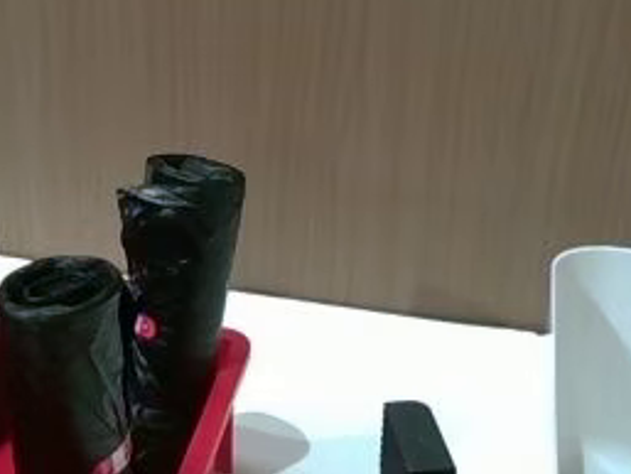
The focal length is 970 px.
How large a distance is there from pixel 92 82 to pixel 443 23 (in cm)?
22.6

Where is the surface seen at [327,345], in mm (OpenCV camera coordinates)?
(6, 66, 617)

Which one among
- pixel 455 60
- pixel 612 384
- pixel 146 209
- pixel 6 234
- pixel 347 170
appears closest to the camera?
pixel 146 209

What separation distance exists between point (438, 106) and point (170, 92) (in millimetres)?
167

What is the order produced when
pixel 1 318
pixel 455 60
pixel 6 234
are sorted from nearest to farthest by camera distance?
pixel 1 318 < pixel 455 60 < pixel 6 234

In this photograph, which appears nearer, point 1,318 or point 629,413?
point 1,318

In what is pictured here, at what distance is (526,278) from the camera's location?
2.072ft

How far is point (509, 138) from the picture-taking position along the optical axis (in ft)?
1.94

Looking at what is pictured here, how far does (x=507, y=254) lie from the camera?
62.5 centimetres

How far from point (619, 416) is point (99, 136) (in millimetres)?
351

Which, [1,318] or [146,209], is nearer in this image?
[1,318]

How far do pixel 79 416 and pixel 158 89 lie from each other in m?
0.32

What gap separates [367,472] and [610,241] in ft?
0.70

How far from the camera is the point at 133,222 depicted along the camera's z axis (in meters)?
0.42

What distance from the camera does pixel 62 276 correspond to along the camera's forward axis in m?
0.34

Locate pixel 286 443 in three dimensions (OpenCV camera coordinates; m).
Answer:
(-0.017, 0.108, 0.526)

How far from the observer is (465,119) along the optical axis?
0.59 m

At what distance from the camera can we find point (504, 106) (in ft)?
1.91

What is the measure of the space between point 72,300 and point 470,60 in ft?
1.05

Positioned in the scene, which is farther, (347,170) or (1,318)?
(347,170)

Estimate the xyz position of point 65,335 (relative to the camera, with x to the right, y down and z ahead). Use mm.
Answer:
(-84, 33, 322)

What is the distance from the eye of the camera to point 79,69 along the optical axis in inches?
24.20

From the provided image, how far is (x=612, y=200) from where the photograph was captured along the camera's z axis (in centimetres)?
59.9
